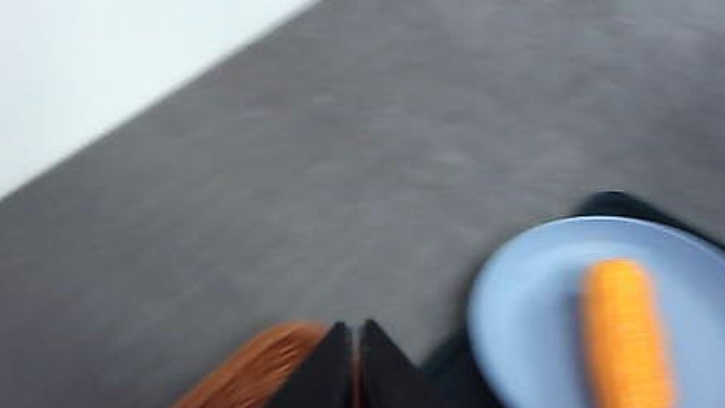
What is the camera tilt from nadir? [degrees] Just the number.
44

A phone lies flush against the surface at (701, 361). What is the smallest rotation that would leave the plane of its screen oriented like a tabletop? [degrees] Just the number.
4

